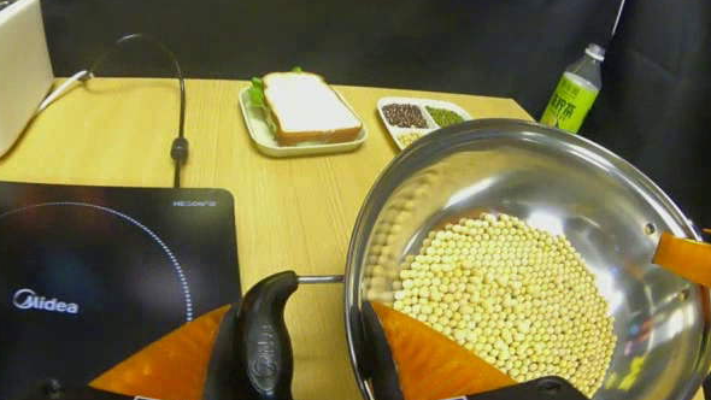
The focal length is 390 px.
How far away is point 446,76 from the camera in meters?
0.68

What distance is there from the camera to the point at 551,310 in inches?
8.46

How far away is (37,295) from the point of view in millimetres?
177

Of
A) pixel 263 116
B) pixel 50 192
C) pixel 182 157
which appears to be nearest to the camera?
pixel 50 192

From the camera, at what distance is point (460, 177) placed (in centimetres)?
24.5

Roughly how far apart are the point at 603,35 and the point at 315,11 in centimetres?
65.0

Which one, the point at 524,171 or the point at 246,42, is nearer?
the point at 524,171

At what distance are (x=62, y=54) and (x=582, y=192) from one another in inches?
28.31

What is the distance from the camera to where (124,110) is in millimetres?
410

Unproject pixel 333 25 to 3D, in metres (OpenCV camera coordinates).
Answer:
(-0.031, -0.324, 0.574)

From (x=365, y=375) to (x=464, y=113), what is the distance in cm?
50.5

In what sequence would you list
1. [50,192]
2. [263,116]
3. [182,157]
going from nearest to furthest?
[50,192] < [182,157] < [263,116]

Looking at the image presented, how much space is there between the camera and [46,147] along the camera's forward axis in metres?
0.32

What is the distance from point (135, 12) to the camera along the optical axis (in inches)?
17.70

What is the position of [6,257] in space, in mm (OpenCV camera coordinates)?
(-238, 59, 184)

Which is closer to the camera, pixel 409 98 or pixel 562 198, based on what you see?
pixel 562 198

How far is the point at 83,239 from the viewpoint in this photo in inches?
8.76

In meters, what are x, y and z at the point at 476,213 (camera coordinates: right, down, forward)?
(0.082, 0.013, 0.254)

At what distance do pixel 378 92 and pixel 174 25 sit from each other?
345 millimetres

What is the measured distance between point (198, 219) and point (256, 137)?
157 mm

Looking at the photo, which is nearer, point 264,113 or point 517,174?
point 517,174

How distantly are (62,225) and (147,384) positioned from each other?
218mm

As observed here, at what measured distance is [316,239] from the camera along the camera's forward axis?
0.33 meters
